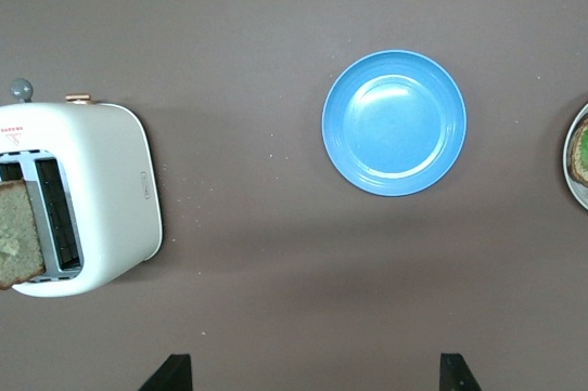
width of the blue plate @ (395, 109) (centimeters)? Looks like 19.8 cm.
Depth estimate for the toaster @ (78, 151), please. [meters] It's 0.457 m away.
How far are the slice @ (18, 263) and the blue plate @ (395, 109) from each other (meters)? Roughly 0.486 m in a straight line.
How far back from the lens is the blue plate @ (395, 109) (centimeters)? The depth is 59.0 cm.
